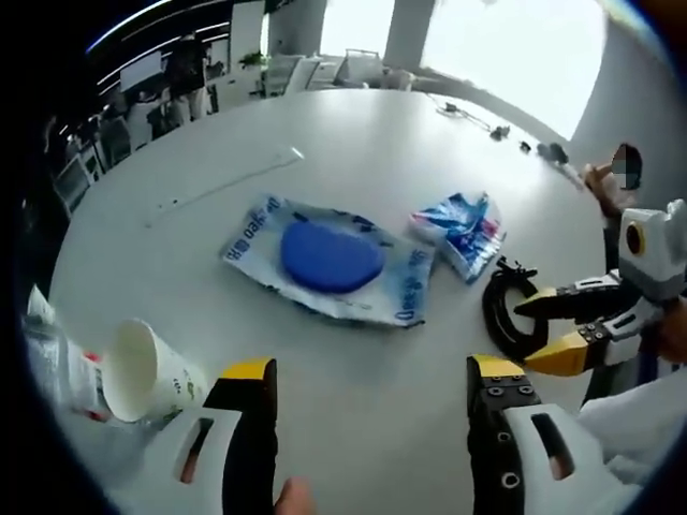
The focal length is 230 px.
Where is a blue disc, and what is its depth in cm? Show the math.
Pixel: (333, 258)
Opposite edges: (280, 246), (378, 275)
Apparent span = √((378 − 280)² + (275 − 246)²) = 102 px
Real span ≈ 10.4 cm
Distance from the camera = focal length × real span ÷ apparent span = 230 × 10.4 ÷ 102 = 23.5 cm
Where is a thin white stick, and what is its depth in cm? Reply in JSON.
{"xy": [251, 174], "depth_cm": 31.7}
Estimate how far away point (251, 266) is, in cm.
20.6
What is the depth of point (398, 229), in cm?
27.6
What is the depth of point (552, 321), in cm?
22.0
